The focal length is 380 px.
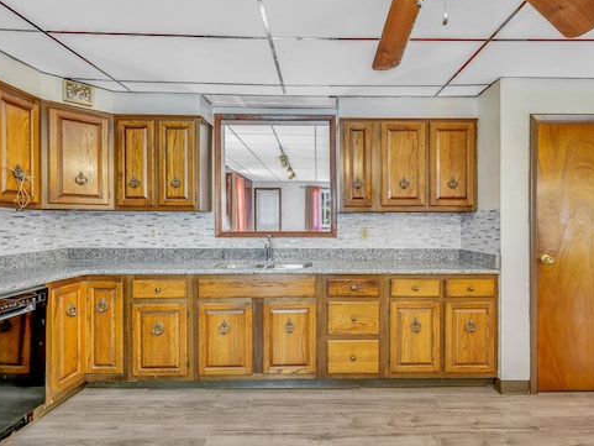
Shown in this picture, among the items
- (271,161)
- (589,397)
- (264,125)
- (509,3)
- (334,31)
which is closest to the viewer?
(509,3)

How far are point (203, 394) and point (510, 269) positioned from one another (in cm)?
235

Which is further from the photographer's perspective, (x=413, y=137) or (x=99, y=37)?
(x=413, y=137)

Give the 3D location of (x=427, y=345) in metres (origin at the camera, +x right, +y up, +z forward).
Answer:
(0.95, -0.88, 2.69)

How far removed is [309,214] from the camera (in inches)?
177

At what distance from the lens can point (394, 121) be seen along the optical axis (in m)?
3.00

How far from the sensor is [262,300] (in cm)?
277

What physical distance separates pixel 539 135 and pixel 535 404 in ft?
6.04

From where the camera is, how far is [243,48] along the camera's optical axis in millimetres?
2292

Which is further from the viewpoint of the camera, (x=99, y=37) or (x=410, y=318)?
(x=410, y=318)

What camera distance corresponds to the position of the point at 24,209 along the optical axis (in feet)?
8.74

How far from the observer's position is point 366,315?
2734 millimetres

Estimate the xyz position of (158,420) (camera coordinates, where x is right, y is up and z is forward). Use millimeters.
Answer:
(-839, -1211, 2394)

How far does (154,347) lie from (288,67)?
2162 millimetres

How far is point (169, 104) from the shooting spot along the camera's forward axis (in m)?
3.14

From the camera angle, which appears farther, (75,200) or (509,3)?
(75,200)

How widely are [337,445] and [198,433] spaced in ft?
2.66

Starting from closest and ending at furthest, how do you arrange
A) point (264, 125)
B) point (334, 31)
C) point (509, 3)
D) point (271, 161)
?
point (509, 3)
point (334, 31)
point (264, 125)
point (271, 161)

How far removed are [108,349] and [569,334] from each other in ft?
10.7

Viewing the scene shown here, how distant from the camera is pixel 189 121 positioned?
10.0 feet

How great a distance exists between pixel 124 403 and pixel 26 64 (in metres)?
2.35

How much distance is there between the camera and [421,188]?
2.98 meters

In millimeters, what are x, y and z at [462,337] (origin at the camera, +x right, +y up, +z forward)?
(1202, -831, 2679)
